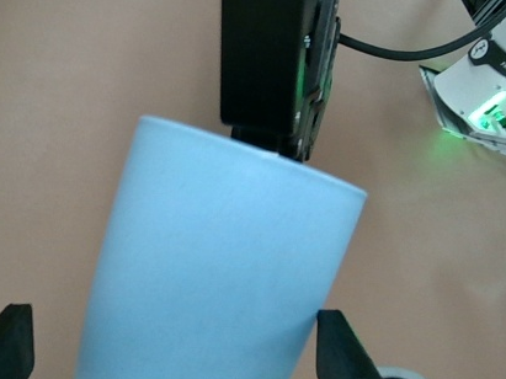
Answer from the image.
how far left right up down to get on the light-blue cup seen at (228, 234)
17 millimetres to the right, then 32 millimetres up.
Camera distance of the light-blue cup seen at (228, 234)?
Around 150 millimetres.
